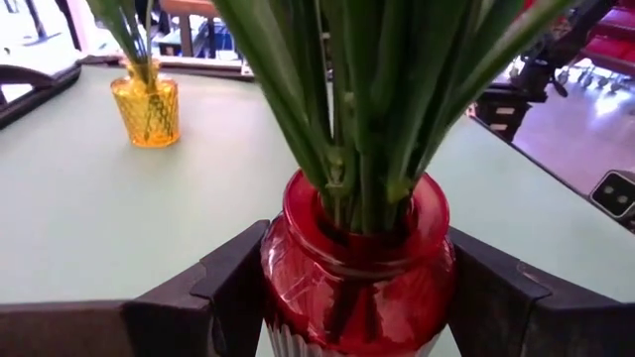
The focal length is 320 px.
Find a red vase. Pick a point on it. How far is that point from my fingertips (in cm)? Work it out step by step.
Where the fingertips would meet: pixel (350, 237), depth ≈ 11.0 cm
Red vase: pixel (360, 292), depth ≈ 7.2 cm
Forward = object depth − fingertip depth = 7.2 − 11.0 = -3.8 cm
Right of the fingertips ≈ -0.1 cm
Down from the fingertips ≈ 0.6 cm
Distance = √(forward² + right² + down²) = √((-3.8)² + (-0.1)² + 0.6²) = 3.8 cm
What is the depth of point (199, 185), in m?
0.351
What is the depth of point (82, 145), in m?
0.390
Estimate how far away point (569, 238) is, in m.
0.338
